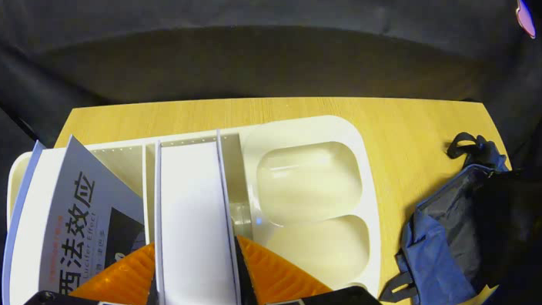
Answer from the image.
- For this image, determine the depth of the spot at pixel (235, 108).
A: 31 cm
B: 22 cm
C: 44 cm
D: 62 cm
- C
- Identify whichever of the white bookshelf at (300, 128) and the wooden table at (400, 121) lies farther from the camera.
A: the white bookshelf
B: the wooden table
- B
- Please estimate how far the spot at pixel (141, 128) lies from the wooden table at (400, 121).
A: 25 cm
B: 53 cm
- B
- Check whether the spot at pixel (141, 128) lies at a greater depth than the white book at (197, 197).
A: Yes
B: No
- A
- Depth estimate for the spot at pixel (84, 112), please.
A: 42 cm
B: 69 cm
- A
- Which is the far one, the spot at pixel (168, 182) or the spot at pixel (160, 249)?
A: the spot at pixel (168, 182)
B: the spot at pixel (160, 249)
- A
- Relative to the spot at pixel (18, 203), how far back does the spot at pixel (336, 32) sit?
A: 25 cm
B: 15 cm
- A
